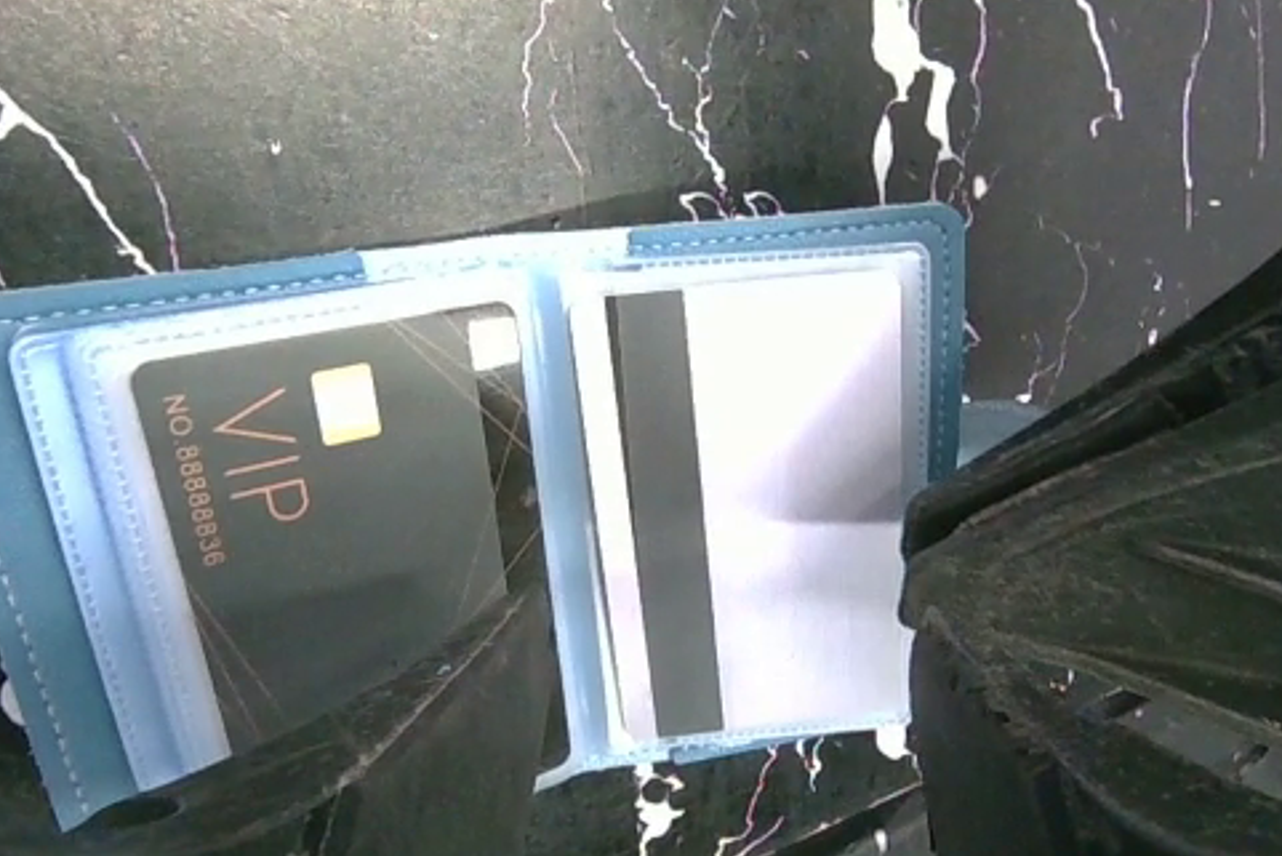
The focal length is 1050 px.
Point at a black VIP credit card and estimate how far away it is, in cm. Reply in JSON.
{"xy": [345, 468], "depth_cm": 15.0}
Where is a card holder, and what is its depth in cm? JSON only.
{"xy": [185, 460], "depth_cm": 14.0}
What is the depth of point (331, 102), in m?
0.15
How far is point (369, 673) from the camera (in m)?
0.16
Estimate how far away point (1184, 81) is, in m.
0.24
